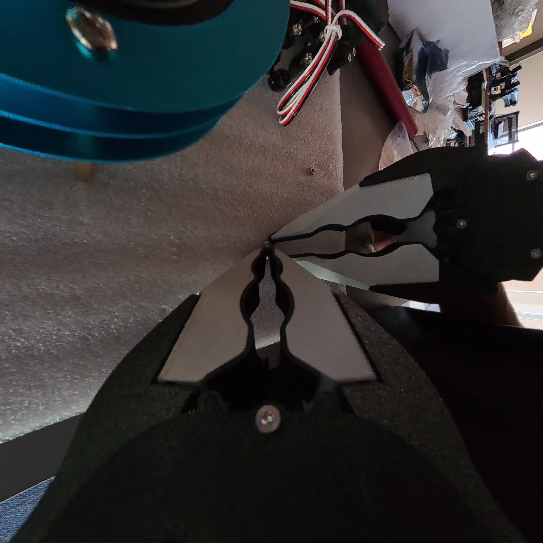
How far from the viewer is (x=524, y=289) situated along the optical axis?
166.03 inches

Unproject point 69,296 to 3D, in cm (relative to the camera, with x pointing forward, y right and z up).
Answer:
(9.1, -8.0, -1.0)

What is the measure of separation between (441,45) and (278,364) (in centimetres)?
47.6

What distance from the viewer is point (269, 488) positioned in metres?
0.04

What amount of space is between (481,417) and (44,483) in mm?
264

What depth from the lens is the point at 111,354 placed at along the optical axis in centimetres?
10.0

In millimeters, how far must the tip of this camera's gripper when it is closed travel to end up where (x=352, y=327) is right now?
85

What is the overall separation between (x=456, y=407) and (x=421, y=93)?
386mm

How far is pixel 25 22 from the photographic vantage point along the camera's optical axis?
3.4 centimetres

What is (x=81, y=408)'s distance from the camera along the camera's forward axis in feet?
0.31

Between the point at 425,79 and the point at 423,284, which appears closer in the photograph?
the point at 423,284

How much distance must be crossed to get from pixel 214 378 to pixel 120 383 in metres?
0.03

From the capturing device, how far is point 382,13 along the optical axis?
0.16 metres

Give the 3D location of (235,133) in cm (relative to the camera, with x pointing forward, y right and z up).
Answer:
(14.0, -2.2, 8.5)

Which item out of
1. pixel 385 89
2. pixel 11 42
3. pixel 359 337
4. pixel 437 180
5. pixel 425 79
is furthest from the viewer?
pixel 425 79

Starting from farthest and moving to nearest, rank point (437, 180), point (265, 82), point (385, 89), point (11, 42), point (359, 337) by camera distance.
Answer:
point (385, 89)
point (265, 82)
point (437, 180)
point (359, 337)
point (11, 42)

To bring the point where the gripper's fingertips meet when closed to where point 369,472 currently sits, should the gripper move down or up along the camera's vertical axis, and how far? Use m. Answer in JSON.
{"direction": "down", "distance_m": 0.053}

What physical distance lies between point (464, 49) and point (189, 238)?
48.8 cm

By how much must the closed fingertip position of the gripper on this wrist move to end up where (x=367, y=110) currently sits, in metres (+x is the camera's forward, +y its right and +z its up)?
(0.101, 0.107, 0.165)

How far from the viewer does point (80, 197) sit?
9.3 cm

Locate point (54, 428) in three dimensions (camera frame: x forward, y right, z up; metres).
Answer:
(0.090, -0.086, -0.062)

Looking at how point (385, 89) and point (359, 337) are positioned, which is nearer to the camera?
point (359, 337)

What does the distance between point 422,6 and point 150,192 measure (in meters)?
0.40

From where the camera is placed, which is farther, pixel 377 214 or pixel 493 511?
pixel 377 214

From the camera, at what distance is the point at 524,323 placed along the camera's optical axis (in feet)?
12.11

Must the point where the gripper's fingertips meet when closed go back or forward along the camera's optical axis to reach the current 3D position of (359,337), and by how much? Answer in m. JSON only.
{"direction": "back", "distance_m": 0.077}

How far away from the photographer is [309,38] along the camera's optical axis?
0.563ft
